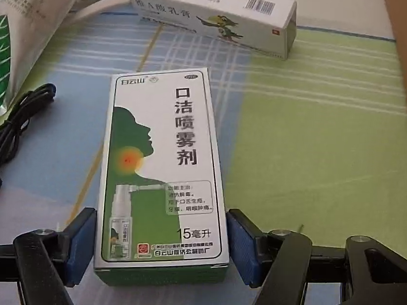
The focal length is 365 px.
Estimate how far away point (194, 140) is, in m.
0.152
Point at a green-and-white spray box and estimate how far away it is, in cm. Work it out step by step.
Location: (164, 172)
Opposite edges: (99, 180), (221, 173)
Size in pixels = √((221 - 99)² + (180 - 173)²) = 122 px
Actual size ≈ 4.8 cm
Distance from the camera = focal length · actual size / size in pixels = 365 · 4.8 / 122 = 14.4 cm
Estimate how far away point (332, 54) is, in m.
0.238
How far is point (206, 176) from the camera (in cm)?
14.0
